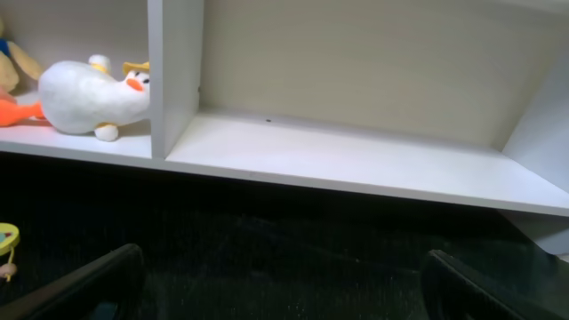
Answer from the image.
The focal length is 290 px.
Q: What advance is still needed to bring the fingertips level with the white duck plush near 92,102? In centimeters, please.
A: Looks like 21.0 cm.
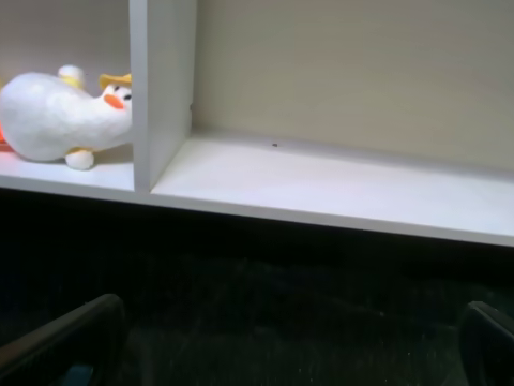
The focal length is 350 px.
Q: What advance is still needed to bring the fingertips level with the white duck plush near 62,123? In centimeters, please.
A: Looks like 21.0 cm.
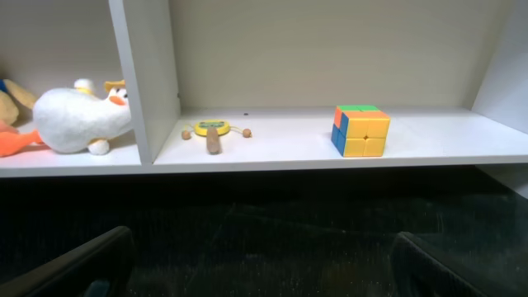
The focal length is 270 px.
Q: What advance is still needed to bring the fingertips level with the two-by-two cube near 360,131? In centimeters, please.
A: Looks like 22.1 cm.
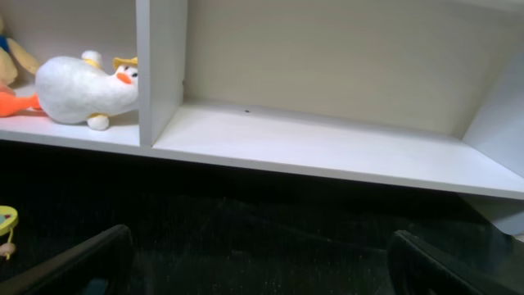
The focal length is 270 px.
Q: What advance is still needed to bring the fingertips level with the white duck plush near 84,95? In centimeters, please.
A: Looks like 21.0 cm.
